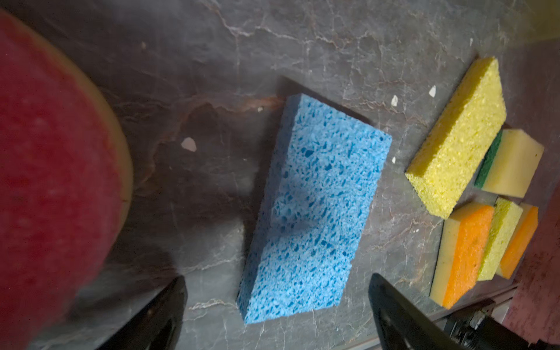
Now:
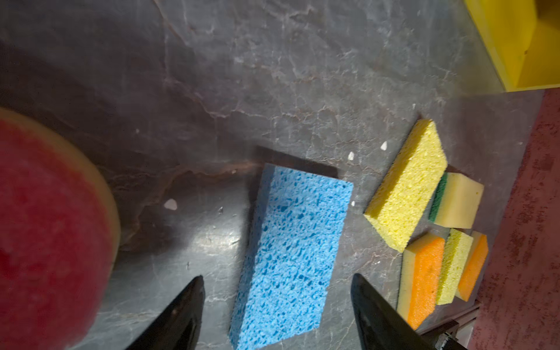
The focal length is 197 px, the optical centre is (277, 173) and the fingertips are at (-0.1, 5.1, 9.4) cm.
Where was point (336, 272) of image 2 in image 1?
[370, 239]
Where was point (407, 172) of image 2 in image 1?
[460, 122]
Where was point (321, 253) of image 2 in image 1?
[348, 218]
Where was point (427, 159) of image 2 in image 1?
[484, 109]
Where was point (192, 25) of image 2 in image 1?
out of view
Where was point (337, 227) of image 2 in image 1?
[369, 189]
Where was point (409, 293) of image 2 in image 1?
[449, 266]
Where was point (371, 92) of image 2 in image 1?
[422, 18]
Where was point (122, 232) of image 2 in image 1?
[134, 173]
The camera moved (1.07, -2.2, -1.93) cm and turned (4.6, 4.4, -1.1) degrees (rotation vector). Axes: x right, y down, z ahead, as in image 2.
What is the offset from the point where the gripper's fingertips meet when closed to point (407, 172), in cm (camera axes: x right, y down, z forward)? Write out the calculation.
Same point in image 1: (460, 122)
Lens distortion: small, but non-square pixels can throw off triangulation
Depth ≈ 19.9 cm
Right of the camera = (x - centre x) × depth / focal length = (407 - 277) × 19.9 / 197 = 13.1 cm
Down from the camera = (y - centre y) × depth / focal length = (172 - 173) × 19.9 / 197 = -0.1 cm
From the fingertips = (right, down, depth) - fingertips = (13.1, -0.1, 19.9) - (-0.1, 5.1, 9.4) = (13.2, -5.2, 10.5) cm
Between the fingers? no
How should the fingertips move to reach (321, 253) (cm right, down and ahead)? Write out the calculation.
Same point in image 1: (348, 218)
Lens distortion: small, but non-square pixels can throw off triangulation
Depth ≈ 15.0 cm
Right of the camera ≈ 3.3 cm
Down from the camera ≈ 5.7 cm
From the fingertips = (right, down, depth) - fingertips = (3.3, 5.7, 15.0) - (-0.1, 5.1, 9.4) = (3.4, 0.6, 5.6) cm
Between the fingers? no
